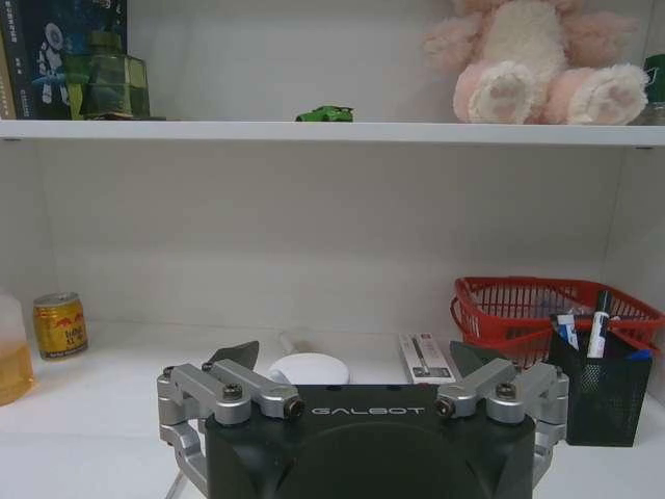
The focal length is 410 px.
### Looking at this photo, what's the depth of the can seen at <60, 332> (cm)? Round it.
61 cm

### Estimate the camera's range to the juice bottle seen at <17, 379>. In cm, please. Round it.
53 cm

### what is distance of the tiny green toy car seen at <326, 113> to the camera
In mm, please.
492 mm

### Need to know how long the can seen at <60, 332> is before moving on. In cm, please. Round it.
10 cm

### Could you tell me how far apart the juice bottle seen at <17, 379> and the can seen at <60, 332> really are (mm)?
99 mm

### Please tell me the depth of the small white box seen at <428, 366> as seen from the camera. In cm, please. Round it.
58 cm

